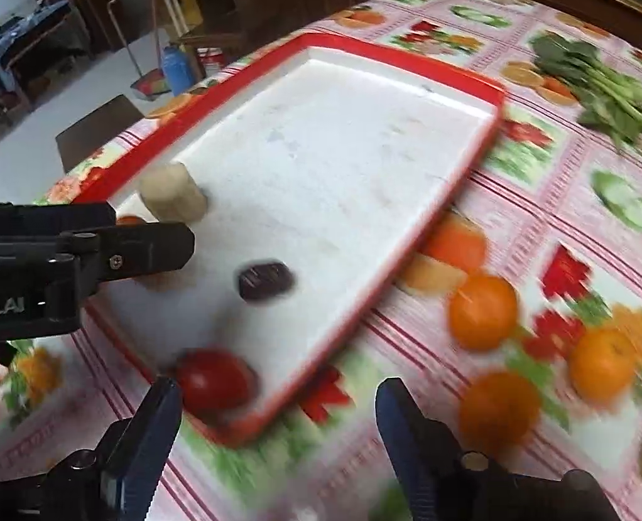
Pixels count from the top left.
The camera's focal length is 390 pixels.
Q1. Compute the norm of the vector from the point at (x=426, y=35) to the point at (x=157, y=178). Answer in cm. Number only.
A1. 33.8

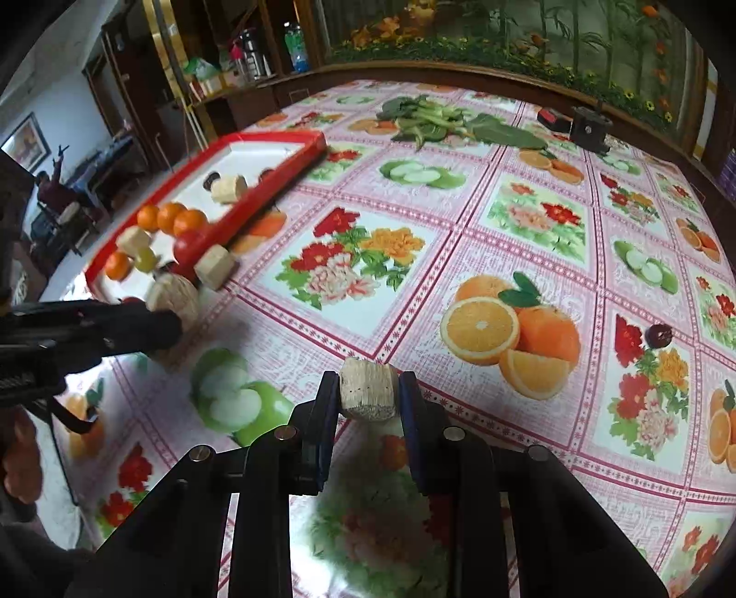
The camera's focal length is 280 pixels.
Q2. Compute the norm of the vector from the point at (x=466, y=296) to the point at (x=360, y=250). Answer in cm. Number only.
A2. 8.2

